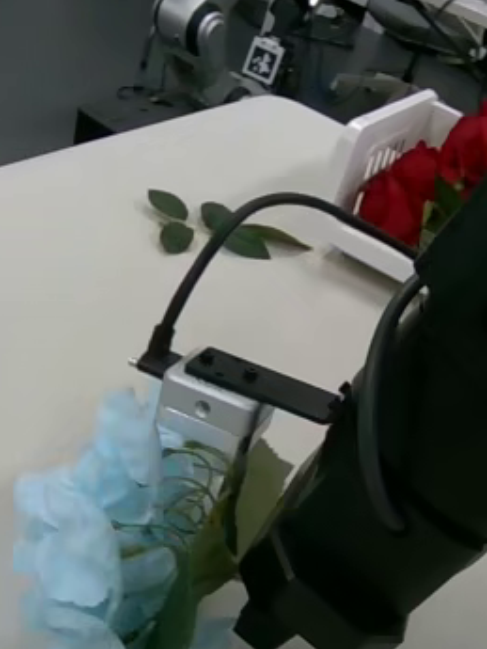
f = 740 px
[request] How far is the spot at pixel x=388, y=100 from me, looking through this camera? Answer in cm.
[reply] 381.1 centimetres.
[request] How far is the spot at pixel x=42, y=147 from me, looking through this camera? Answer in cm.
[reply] 259.2 centimetres.
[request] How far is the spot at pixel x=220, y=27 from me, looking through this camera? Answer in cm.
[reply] 205.1 centimetres.
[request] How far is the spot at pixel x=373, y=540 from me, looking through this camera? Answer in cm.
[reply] 25.3 centimetres.
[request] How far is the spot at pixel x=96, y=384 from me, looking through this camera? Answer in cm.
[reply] 47.8 centimetres.
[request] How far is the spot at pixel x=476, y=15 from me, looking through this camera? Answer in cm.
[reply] 256.2 centimetres.
